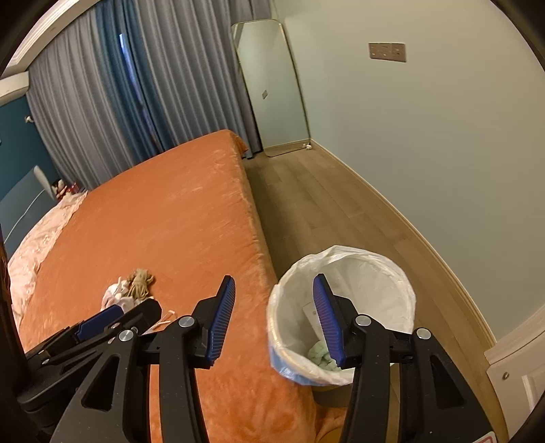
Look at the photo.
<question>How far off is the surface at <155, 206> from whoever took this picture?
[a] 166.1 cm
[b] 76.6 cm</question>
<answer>[b] 76.6 cm</answer>
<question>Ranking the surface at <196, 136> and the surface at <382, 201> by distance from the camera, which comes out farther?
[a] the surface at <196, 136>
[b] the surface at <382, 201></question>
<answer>[a] the surface at <196, 136></answer>
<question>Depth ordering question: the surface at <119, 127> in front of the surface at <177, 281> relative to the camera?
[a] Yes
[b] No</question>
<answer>[b] No</answer>
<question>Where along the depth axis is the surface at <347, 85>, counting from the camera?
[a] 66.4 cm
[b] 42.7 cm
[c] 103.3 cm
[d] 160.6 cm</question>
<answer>[c] 103.3 cm</answer>
